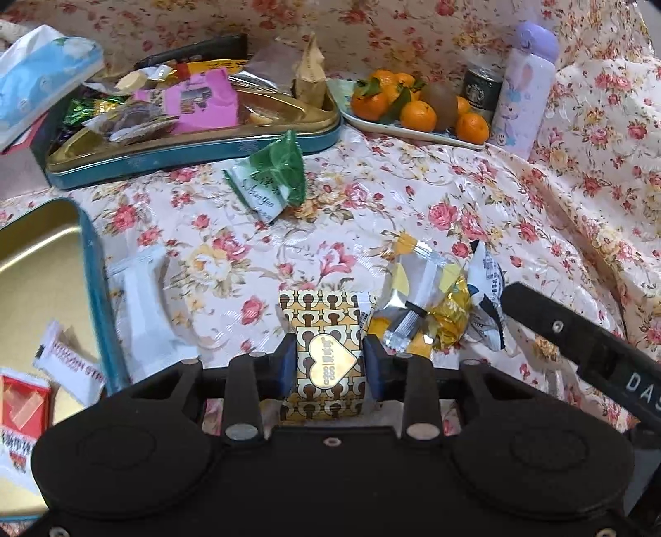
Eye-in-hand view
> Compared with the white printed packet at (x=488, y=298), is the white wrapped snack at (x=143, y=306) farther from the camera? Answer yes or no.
no
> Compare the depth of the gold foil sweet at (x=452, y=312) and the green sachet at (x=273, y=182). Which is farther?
the green sachet
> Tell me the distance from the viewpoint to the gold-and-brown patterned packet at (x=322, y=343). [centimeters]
~14.4 cm
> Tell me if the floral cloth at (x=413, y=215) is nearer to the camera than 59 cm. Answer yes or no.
yes
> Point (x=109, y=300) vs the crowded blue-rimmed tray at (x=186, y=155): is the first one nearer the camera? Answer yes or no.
yes
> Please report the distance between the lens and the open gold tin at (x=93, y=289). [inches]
~5.3 in
